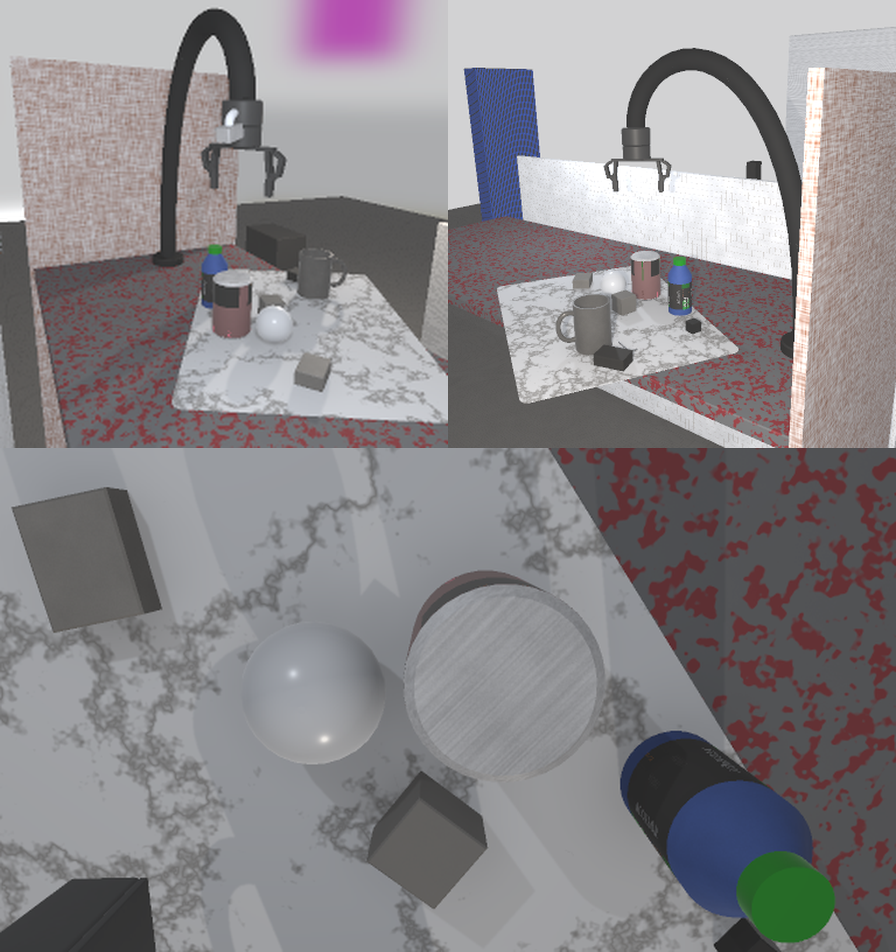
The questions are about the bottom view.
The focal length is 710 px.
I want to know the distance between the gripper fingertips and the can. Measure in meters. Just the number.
0.161

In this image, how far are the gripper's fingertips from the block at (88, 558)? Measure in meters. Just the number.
0.302

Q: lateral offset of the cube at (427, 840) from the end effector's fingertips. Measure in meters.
0.020 left

